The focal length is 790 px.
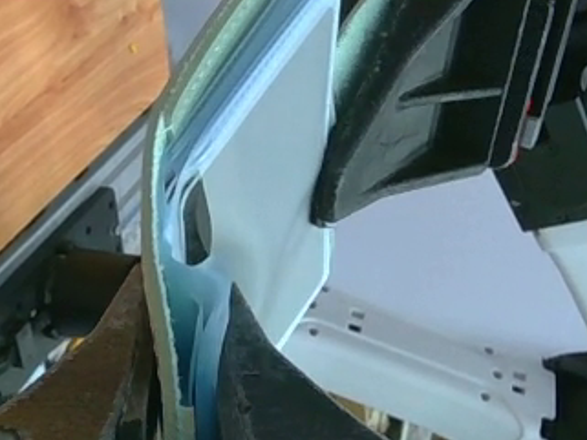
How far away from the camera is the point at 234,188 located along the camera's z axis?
0.458ft

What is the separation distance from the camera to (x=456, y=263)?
2.667 feet

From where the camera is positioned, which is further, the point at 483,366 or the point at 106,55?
the point at 106,55

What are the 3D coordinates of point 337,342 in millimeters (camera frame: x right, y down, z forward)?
(24, 73, 485)

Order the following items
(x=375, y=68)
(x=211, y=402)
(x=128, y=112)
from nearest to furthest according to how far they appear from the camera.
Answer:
(x=211, y=402) < (x=375, y=68) < (x=128, y=112)

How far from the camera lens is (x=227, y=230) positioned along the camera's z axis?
144mm

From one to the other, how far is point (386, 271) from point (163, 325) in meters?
0.744

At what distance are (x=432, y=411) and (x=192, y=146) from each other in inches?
15.97

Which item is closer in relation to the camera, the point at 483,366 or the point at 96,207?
the point at 483,366

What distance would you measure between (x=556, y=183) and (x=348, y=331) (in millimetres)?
181

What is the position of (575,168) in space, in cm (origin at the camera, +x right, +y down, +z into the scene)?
(11.4, -2.1, 34.2)

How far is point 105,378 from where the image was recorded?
0.301ft

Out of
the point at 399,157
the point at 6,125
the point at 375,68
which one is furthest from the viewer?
the point at 6,125

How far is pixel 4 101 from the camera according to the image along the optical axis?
468 mm

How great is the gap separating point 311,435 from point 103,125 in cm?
55.3

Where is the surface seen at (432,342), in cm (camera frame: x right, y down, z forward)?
(8.4, 7.6, 50.7)

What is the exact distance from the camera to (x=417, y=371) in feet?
1.600

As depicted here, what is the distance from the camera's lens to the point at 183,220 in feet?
0.387

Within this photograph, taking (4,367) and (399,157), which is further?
(4,367)

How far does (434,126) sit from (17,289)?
34.5cm

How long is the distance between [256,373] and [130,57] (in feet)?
1.903

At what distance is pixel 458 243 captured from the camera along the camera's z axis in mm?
801

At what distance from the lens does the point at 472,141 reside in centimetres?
23.7
